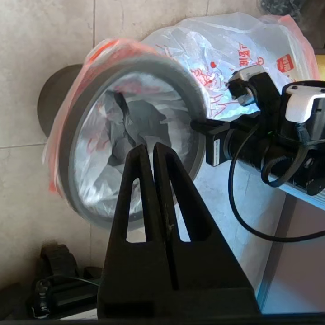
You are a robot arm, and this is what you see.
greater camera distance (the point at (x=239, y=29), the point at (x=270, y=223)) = The point at (x=270, y=223)
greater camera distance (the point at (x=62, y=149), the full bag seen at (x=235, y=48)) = The full bag seen at (x=235, y=48)
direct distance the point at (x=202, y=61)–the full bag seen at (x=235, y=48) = 7.3 centimeters
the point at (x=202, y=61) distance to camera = 68.2 centimeters
